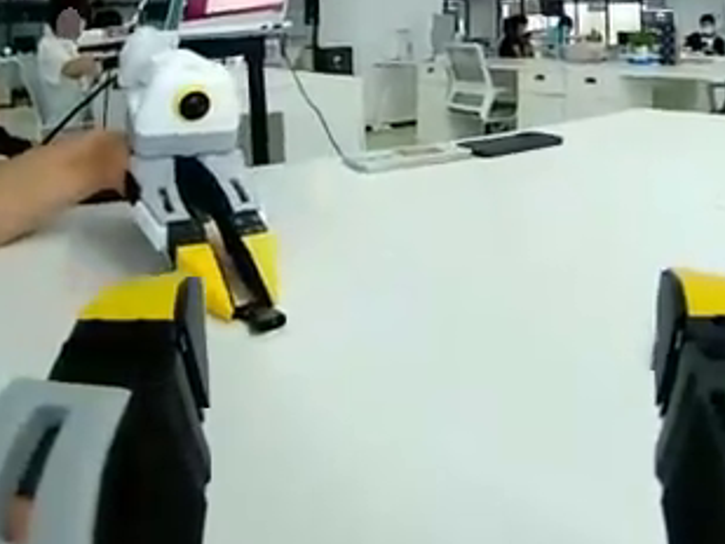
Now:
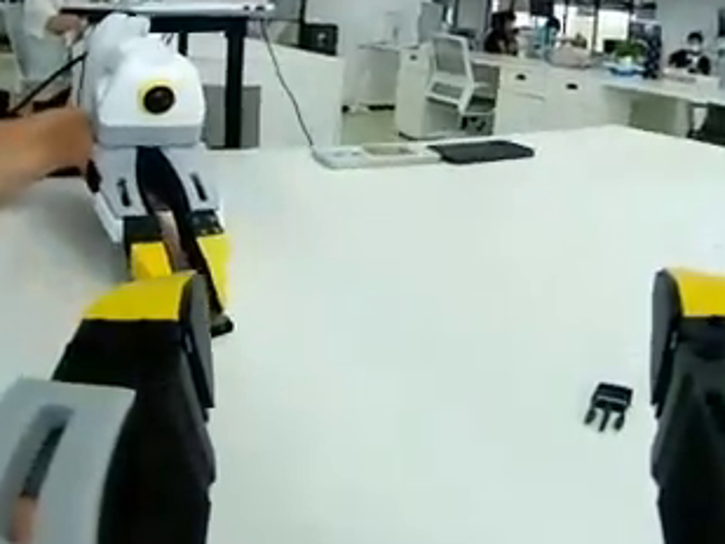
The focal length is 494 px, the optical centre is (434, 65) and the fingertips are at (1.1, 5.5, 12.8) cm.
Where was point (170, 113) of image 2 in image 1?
[206, 119]
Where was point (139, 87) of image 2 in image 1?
[174, 94]
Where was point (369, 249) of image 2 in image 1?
[411, 238]
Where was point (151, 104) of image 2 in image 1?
[187, 110]
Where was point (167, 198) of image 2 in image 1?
[208, 205]
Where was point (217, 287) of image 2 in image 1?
[265, 282]
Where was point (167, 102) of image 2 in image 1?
[203, 107]
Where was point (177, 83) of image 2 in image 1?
[211, 88]
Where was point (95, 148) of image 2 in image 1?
[132, 160]
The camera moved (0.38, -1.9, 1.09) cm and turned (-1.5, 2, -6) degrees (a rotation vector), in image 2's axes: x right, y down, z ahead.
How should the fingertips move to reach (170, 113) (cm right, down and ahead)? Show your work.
Match in image 1: (206, 119)
Lens distortion: too large to triangulate
Depth by eye ≈ 27.7 cm
Right of the camera ≈ -16.6 cm
Down from the camera ≈ 3.1 cm
From the fingertips = (right, down, depth) - fingertips = (-16.6, 3.1, 27.7) - (1.1, 5.5, 12.8) = (-17.7, -2.4, 14.9) cm
Would closing now pinch that exact spot? no
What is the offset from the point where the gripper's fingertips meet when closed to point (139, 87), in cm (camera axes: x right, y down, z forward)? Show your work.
Match in image 1: (174, 94)
Lens distortion: too large to triangulate
Depth by eye ≈ 26.2 cm
Right of the camera ≈ -17.9 cm
Down from the camera ≈ 1.4 cm
From the fingertips = (right, down, depth) - fingertips = (-17.9, 1.4, 26.2) - (1.1, 5.5, 12.8) = (-19.0, -4.1, 13.4) cm
Would closing now pinch that exact spot? no
